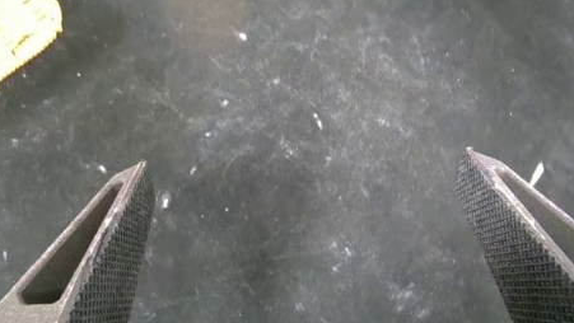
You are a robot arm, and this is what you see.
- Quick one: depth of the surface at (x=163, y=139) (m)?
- 0.225 metres
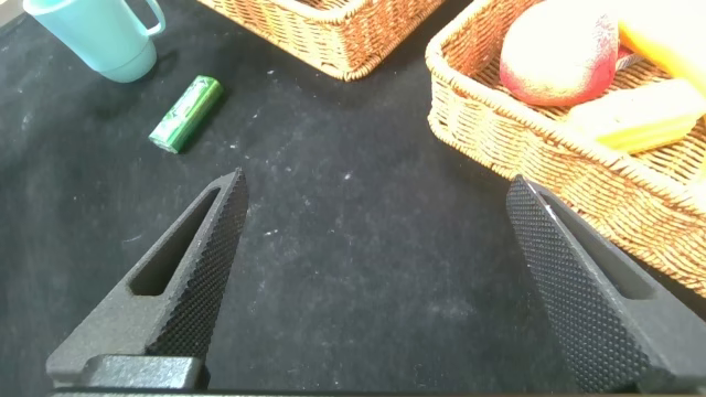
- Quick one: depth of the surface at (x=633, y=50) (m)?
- 0.252 metres
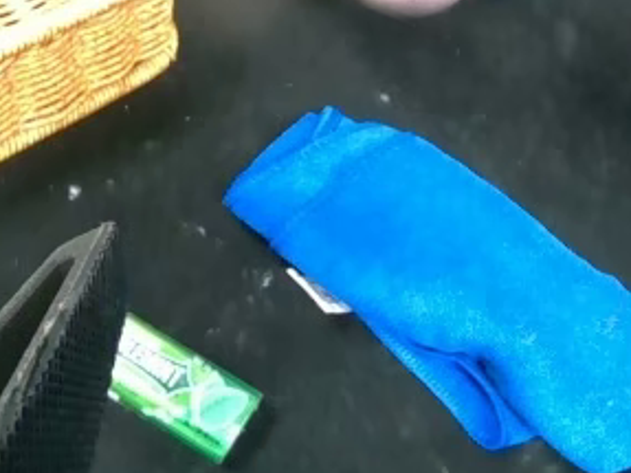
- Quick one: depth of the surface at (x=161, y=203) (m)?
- 0.319 metres
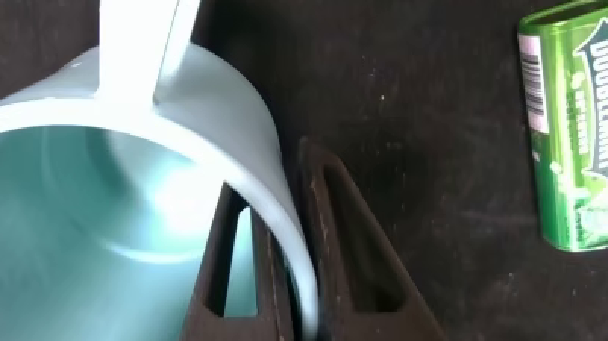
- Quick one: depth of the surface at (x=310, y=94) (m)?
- 0.165 metres
